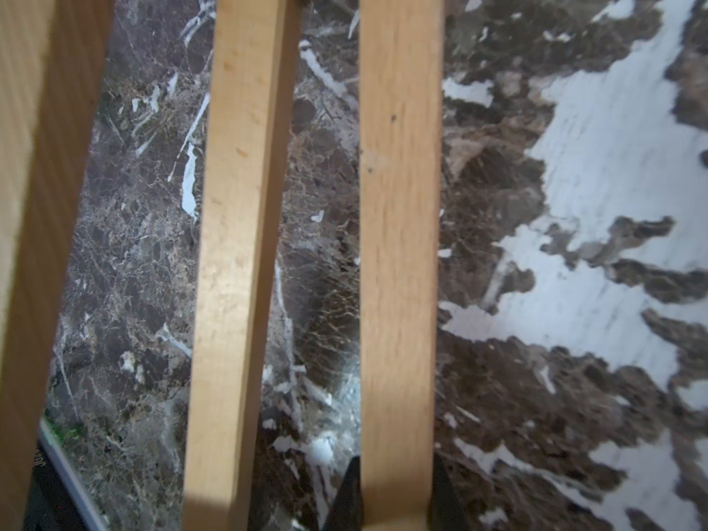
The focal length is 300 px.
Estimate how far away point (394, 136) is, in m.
0.066
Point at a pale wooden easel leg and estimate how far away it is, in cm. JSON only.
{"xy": [256, 53], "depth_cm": 8.3}
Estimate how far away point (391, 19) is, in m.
0.064
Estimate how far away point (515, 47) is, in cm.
11.3
